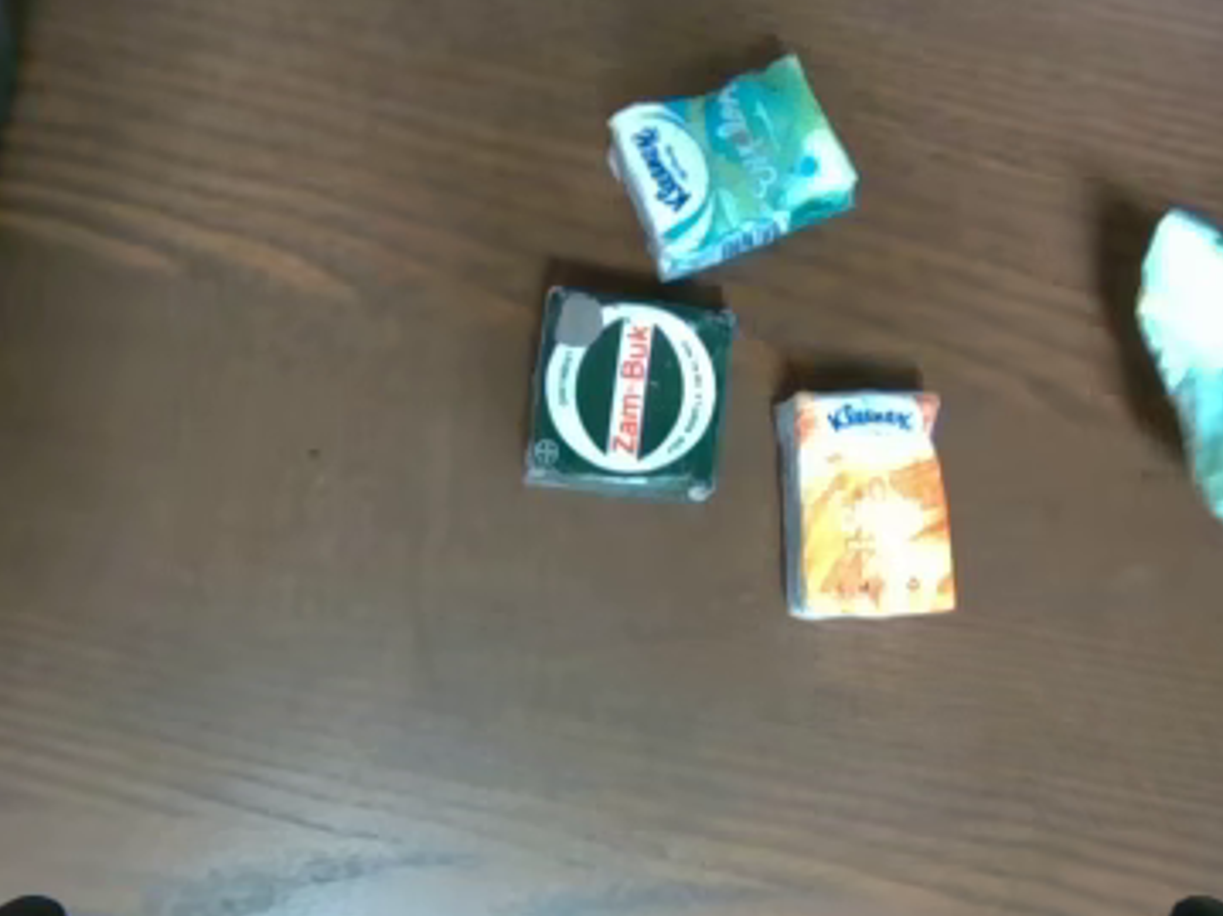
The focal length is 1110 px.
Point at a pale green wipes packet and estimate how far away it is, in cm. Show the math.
Location: (727, 161)
Edges: (635, 203), (826, 121)
Size in the image = sqrt((826 - 635)^2 + (203 - 121)^2) = 208 px
Real size: about 6.9 cm
Depth = focal length * real size / size in the image = 1110 * 6.9 / 208 = 36.8 cm
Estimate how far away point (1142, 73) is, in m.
0.412
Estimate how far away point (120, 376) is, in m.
0.369
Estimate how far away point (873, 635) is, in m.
0.387
